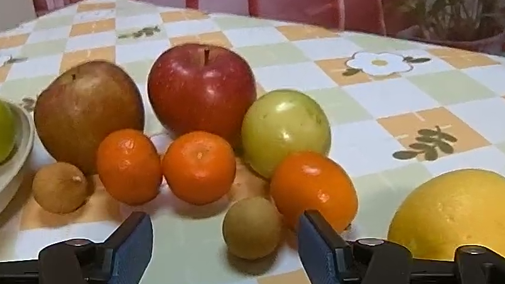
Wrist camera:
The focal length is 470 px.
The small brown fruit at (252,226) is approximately 27 mm in width.
